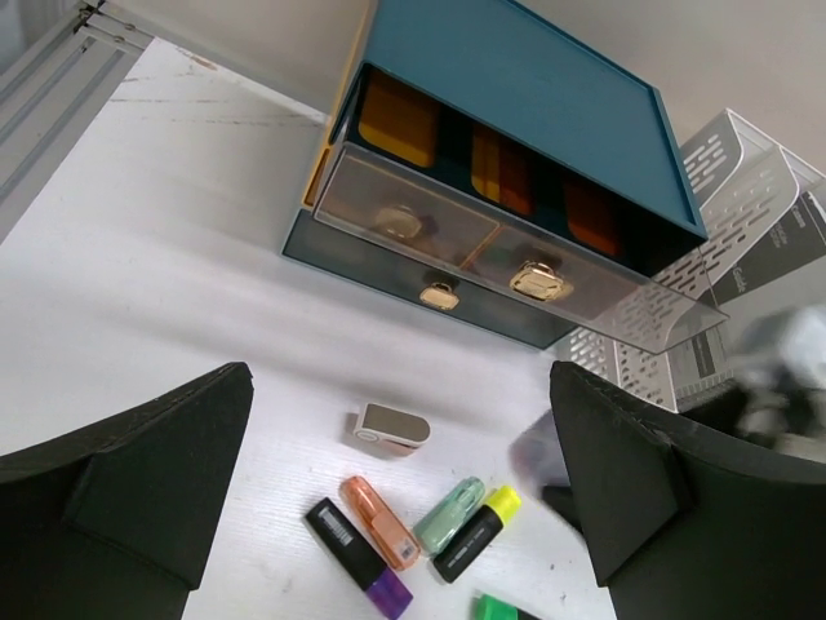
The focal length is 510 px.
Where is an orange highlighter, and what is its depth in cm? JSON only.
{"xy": [400, 548], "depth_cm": 40.7}
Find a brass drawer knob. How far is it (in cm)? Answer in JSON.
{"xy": [534, 280], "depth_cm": 49.3}
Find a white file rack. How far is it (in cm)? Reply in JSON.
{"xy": [746, 180], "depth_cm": 55.9}
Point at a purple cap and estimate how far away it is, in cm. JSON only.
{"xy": [389, 593], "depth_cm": 38.5}
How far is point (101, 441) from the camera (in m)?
0.088
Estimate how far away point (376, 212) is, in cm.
44.0
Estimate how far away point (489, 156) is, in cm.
48.3
